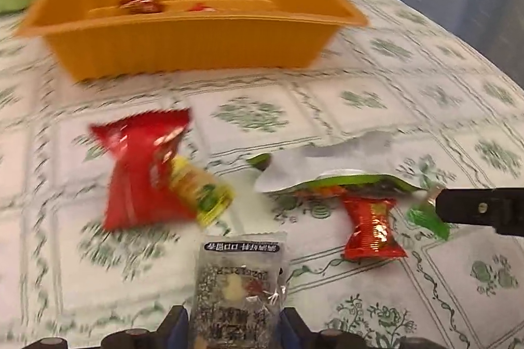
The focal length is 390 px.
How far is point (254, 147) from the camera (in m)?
0.25
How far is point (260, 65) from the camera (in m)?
0.31
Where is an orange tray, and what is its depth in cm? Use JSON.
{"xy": [100, 37], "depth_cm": 24.4}
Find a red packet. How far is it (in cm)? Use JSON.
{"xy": [143, 142], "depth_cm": 17.4}
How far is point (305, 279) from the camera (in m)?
0.19
